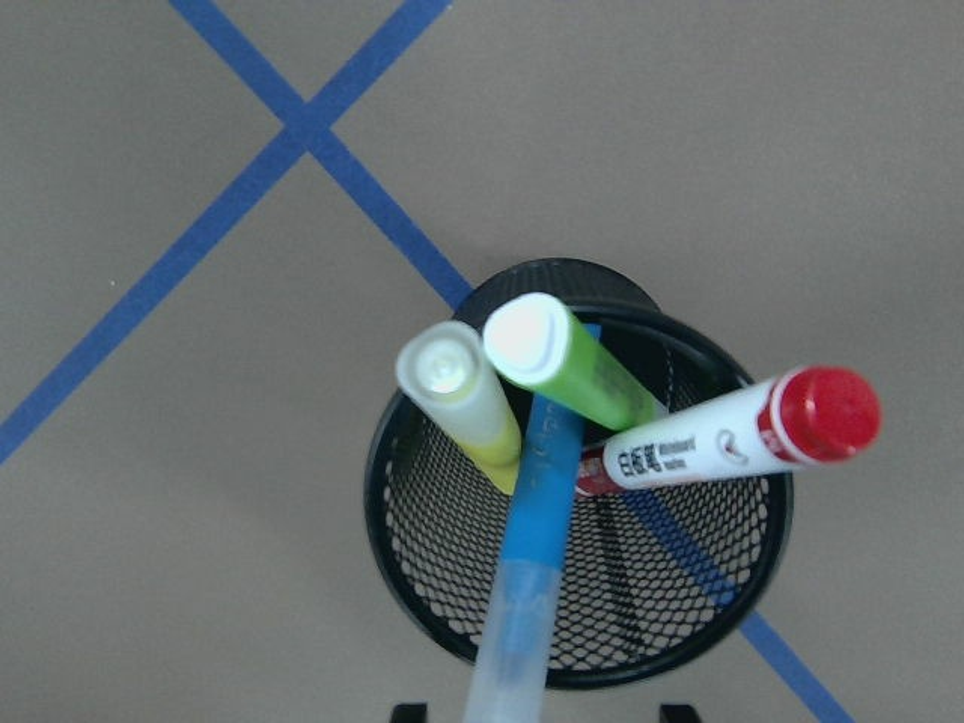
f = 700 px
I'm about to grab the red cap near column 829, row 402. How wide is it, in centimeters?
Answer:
1.4 cm
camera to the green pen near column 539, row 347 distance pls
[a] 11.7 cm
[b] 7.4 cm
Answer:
[a]
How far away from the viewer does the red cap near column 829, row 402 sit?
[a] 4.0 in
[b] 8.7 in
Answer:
[a]
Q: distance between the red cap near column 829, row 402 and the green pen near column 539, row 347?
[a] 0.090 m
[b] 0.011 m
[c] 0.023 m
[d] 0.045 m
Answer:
[d]
